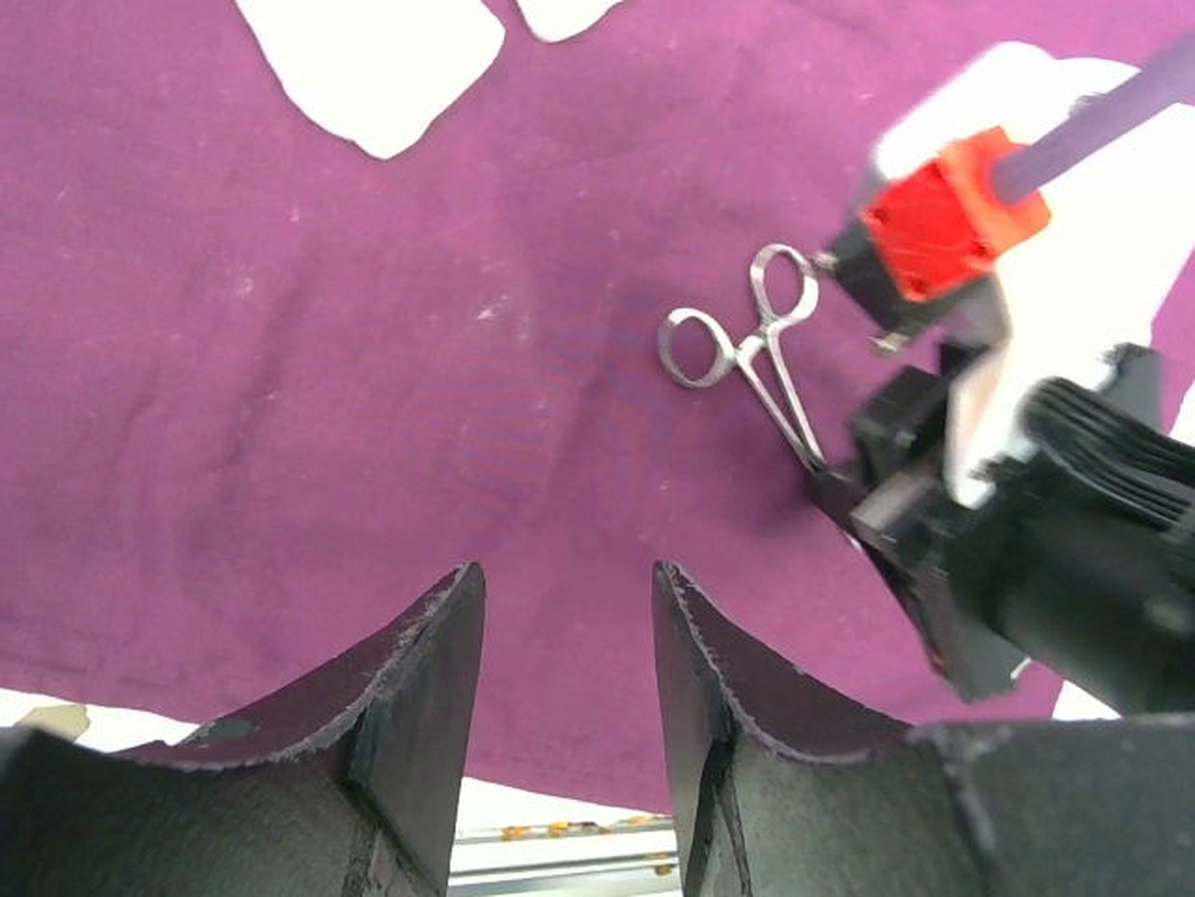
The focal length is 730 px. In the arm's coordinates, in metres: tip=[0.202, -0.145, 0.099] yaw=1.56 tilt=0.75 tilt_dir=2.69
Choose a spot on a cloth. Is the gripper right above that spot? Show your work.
Cloth: at (312, 374)
Going straight down, the gripper lands at: (474, 486)
Gap right in the image ≈ -0.045 m
Gap up in the image ≈ 0.036 m
Image right, in the arm's axes = (cos(yaw), sin(yaw)) = (cos(1.56), sin(1.56)) = (0.011, 1.000)
Image up, in the arm's axes = (-sin(yaw), cos(yaw)) = (-1.000, 0.011)
Move = gap right × image right + gap up × image up = -0.045 × (0.011, 1.000) + 0.036 × (-1.000, 0.011) = (-0.036, -0.045) m
Goal = tip + move = (0.202, -0.145) + (-0.036, -0.045) = (0.166, -0.190) m
Length of the move = √((-0.036)² + (-0.045)²) = 0.058 m
Lined up (within 0.02 m)? 0.058 ≥ 0.02, so no
